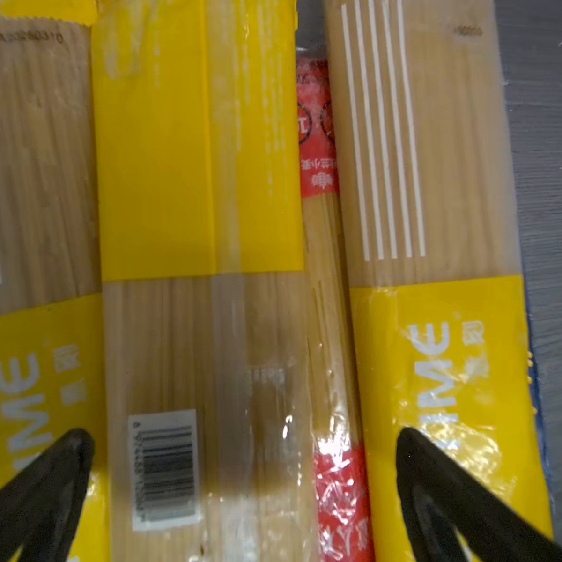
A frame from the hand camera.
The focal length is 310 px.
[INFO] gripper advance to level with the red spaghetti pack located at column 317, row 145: 0.081 metres
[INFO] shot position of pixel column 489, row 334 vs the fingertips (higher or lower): Higher
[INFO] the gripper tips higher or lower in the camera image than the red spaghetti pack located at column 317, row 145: Lower
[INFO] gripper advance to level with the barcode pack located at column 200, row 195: 0.050 metres
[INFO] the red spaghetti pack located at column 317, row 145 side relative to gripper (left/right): Right
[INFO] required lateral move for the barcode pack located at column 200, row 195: Left
